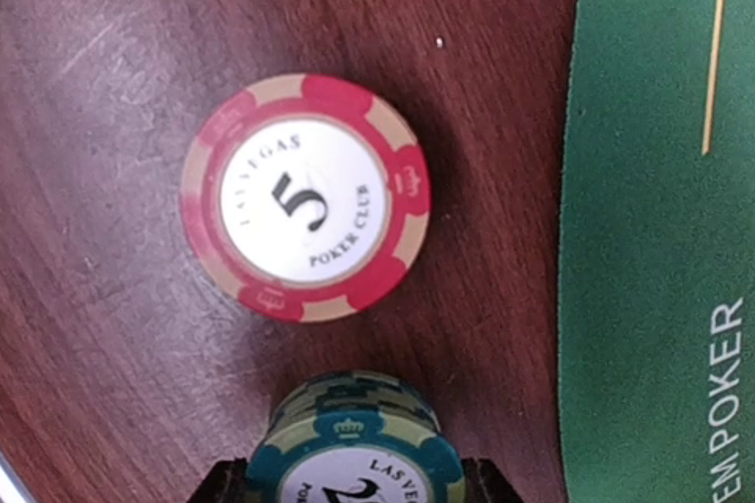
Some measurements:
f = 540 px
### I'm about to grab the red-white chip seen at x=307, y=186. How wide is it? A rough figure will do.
Approximately 4 centimeters.

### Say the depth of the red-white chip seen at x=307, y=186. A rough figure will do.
About 8 centimeters.

